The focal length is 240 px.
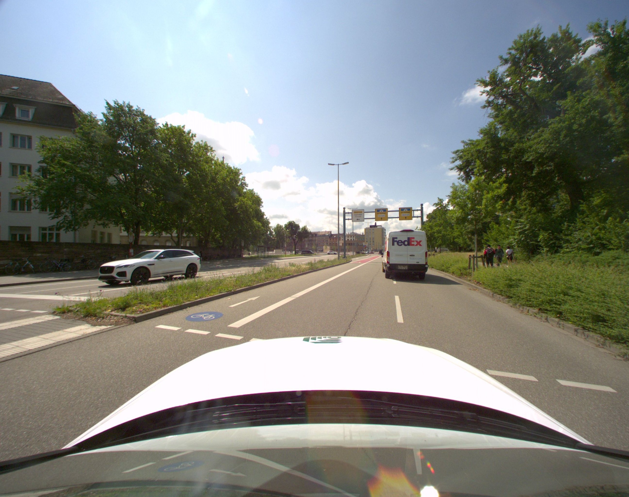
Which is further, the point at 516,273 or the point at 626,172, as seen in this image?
the point at 626,172

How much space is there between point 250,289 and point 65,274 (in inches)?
685

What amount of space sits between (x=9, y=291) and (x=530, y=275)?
18677 mm

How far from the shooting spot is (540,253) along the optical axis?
55.1ft

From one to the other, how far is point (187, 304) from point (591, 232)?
1919 cm

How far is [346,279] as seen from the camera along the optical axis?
1176 centimetres

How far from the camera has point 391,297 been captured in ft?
24.4

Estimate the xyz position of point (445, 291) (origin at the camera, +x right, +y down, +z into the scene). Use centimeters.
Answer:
(454, 157, 846)

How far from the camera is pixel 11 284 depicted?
11.9m

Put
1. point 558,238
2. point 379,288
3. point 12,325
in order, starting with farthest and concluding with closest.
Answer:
point 558,238
point 379,288
point 12,325

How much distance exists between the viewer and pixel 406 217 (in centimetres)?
3250

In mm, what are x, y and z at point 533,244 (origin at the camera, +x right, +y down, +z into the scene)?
(16109, -177, 17618)

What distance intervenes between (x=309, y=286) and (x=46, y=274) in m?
20.1

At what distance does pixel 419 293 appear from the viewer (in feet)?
26.7

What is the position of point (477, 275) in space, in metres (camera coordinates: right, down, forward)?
(6.12, 1.07, 9.07)

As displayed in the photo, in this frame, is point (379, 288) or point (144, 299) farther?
point (379, 288)

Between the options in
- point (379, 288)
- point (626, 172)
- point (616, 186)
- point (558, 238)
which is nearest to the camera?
point (379, 288)

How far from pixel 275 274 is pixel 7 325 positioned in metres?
8.36

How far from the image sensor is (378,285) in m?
9.83

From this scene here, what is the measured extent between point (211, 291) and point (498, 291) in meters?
8.79

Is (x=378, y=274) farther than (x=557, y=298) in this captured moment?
Yes

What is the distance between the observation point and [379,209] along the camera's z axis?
33.3 metres

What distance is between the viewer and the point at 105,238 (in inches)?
1280
